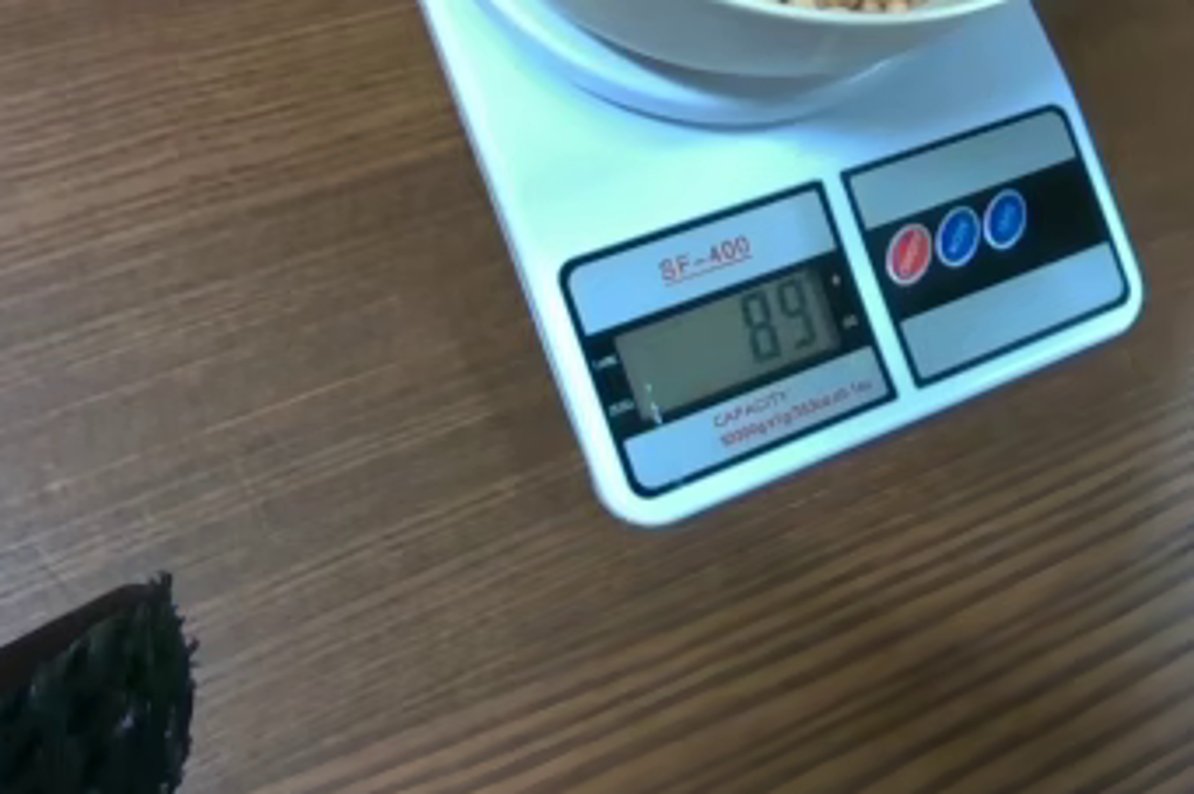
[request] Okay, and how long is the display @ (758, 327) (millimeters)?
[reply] approximately 49 millimetres
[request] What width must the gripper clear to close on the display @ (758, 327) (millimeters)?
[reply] approximately 20 millimetres
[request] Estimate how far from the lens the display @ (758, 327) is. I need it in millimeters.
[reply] approximately 260 millimetres
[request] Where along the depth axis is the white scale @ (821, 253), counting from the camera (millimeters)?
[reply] approximately 268 millimetres
